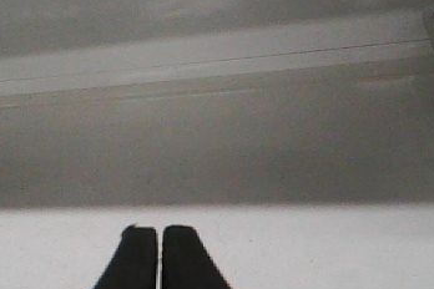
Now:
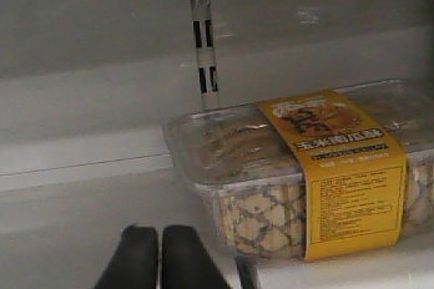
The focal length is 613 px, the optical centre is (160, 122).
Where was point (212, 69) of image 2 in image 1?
out of view
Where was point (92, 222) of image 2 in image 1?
[330, 119]
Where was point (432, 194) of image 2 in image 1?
out of view
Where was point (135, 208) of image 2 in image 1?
[378, 106]
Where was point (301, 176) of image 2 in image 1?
out of view
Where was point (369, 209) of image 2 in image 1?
out of view
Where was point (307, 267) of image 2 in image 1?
out of view
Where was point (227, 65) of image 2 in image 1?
out of view
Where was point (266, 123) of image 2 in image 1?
out of view
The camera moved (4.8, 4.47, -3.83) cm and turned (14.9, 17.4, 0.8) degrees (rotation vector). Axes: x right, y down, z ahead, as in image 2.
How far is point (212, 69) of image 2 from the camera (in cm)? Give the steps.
Same point in image 1: out of view, so can't triangulate
Depth ≈ 63.2 cm
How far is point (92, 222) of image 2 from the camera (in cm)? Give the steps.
Same point in image 1: (330, 119)
Lens distortion: small
Corrected for the turn = (330, 119) rotated by (-14.9, -17.4, -0.8) degrees = (142, 279)
Parallax in y = 279 - 222 = 57 px
Pixels from centre = 279 - 122 = 157 px
Depth = (focal length × move down - pixels from centre × move ahead) / parallax = (613 × 4.47 - 157 × (-3.83)) / 57 = (2740.11 - (-601.31)) / 57 = 3341.42 / 57 = 58.6 cm
